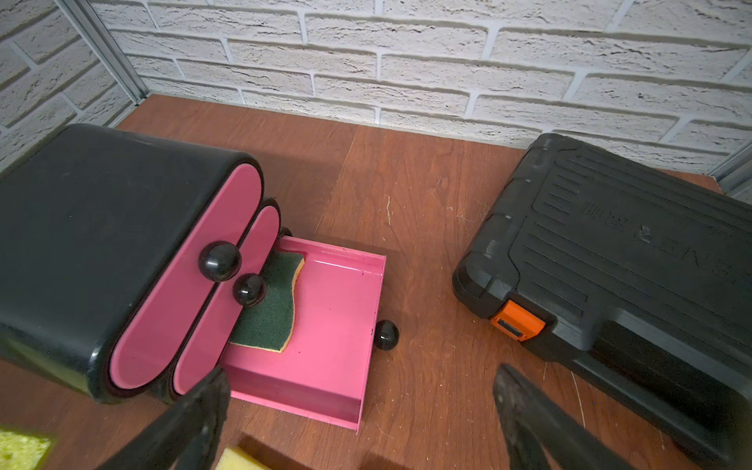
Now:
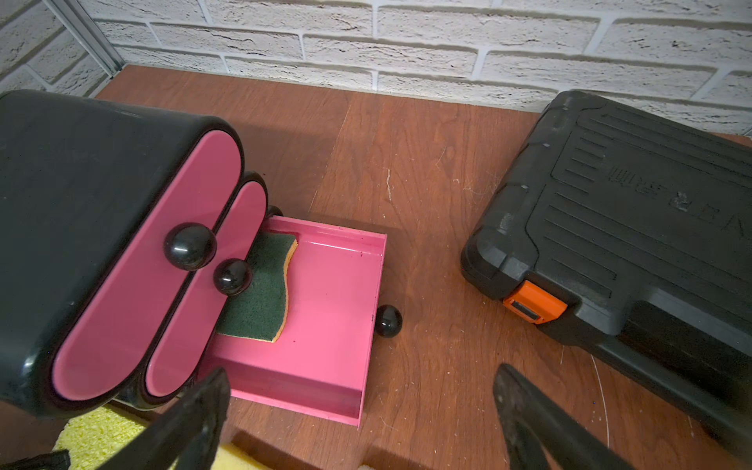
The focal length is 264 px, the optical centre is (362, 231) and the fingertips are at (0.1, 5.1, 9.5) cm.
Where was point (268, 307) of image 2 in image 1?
[277, 320]
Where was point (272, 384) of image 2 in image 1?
[278, 391]
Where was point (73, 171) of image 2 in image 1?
[127, 196]
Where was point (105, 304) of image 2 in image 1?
[152, 308]
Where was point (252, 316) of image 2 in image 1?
[262, 327]
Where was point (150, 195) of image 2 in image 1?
[192, 217]
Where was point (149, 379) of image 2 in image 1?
[176, 377]
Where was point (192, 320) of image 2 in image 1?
[212, 327]
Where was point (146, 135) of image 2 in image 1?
[190, 167]
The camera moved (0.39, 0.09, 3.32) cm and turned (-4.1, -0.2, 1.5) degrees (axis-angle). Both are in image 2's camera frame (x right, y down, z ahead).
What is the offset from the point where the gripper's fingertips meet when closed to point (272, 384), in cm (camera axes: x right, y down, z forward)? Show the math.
In image 1: (278, 391)
Lens distortion: small
Corrected for the turn = (278, 391) rotated by (4.1, 0.2, -1.5) degrees = (286, 368)
Shift in y = 368 − 384 = -16 px
Pixels from centre = 368 − 231 = 137 px
Depth = (focal length × move down − pixels from centre × move ahead) / shift = (264 × 0.09 − 137 × 3.32) / (-16) = (23.76 − 454.84) / (-16) = -431.08 / (-16) = 26.9 cm
Right of the camera ≈ -9.2 cm
Down from the camera ≈ 14.6 cm
Offset = (right, down, depth) − fingertips = (-9.2, 14.6, 26.9) − (0.1, 5.1, 9.5) = (-9.3, 9.5, 17.4) cm
Between the fingers? no
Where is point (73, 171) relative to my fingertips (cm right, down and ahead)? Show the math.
In image 1: (127, 196)
Lens distortion: small
Corrected for the turn = (127, 196) rotated by (4.1, 0.2, -1.5) degrees = (125, 183)
Shift in x = 125 − 73 = 52 px
Pixels from centre = 125 − 362 = -237 px
Depth = (focal length × move right − pixels from centre × move ahead) / shift = (264 × 0.39 − (-237) × 3.32) / 52 = (102.96 − (-786.84)) / 52 = 889.8 / 52 = 17.1 cm
Right of the camera ≈ -18.8 cm
Down from the camera ≈ -3.6 cm
Offset = (right, down, depth) − fingertips = (-18.8, -3.6, 17.1) − (0.1, 5.1, 9.5) = (-18.9, -8.7, 7.6) cm
Between the fingers? no
